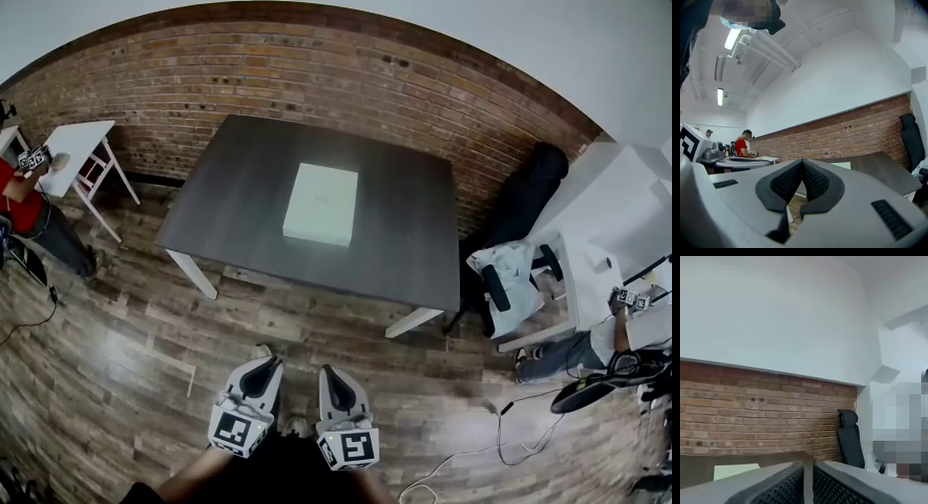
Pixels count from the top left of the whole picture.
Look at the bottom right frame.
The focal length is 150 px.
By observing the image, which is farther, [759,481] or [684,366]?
[684,366]

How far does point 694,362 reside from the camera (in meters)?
0.98

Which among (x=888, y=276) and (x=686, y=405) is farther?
(x=888, y=276)

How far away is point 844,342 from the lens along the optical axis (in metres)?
1.50

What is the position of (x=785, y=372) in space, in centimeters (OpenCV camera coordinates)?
(-15.1, -5.6, 119.1)

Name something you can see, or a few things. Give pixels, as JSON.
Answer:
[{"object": "box", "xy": [734, 471]}]

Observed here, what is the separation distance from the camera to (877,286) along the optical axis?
1.68 metres

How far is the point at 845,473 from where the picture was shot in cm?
8.2

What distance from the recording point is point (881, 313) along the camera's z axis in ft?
5.29

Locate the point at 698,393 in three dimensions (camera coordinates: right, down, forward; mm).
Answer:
(-781, 95, 970)

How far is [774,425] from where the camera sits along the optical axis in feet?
3.94

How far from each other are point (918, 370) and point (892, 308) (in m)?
1.42

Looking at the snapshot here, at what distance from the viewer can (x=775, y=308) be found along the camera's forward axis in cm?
119.9

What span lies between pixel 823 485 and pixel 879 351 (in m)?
1.62

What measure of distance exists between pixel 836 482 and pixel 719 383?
1.18m

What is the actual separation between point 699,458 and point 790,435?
0.74 metres

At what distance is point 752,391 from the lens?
3.810ft

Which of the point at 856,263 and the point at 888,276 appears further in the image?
the point at 856,263
